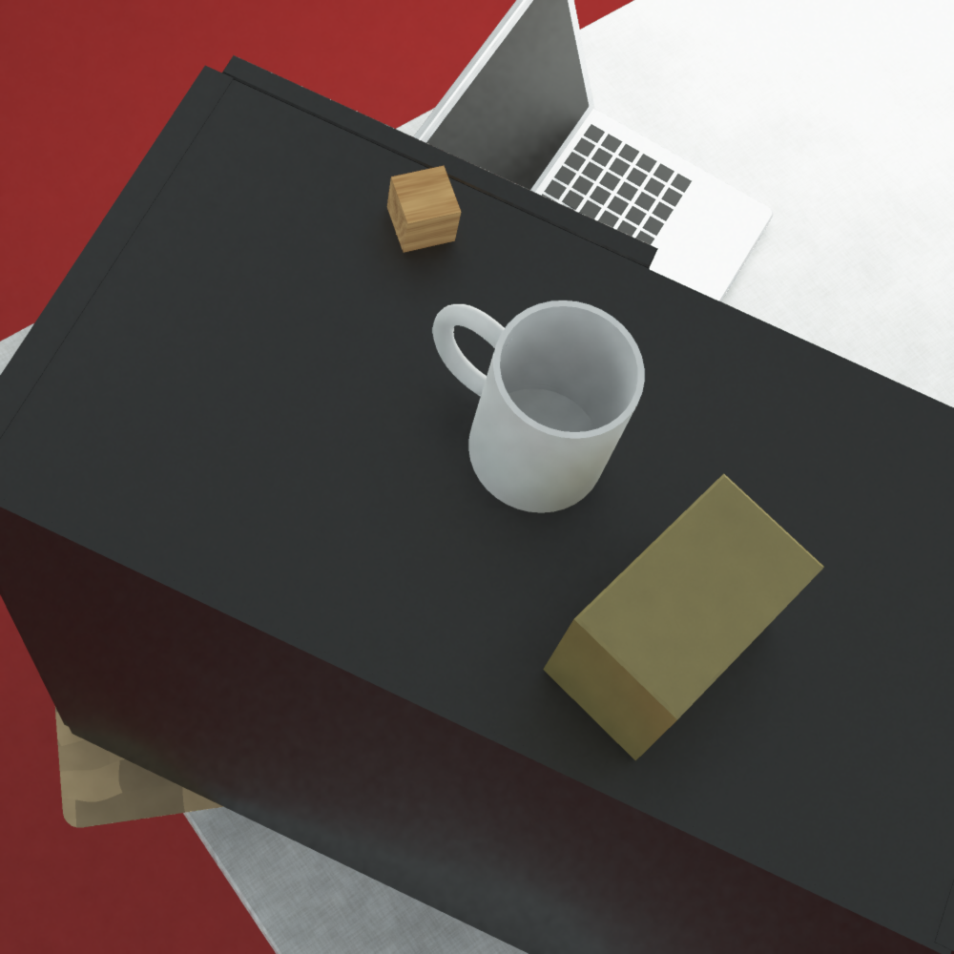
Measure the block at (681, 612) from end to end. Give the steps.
Actual size: about 12.5 cm
Opposite edges: (585, 710), (772, 520)
Size in pixels = sqrt((772 - 585)^2 + (710 - 520)^2) = 267 px
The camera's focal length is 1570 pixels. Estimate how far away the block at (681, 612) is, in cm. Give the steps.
Depth = focal length * actual size / size in pixels = 1570 * 12.5 / 267 = 73.5 cm
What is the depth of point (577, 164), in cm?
146.8
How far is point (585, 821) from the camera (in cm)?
78.8
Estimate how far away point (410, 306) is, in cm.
81.4
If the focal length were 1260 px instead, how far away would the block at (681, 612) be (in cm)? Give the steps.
Depth = focal length * actual size / size in pixels = 1260 * 12.5 / 267 = 59.0 cm
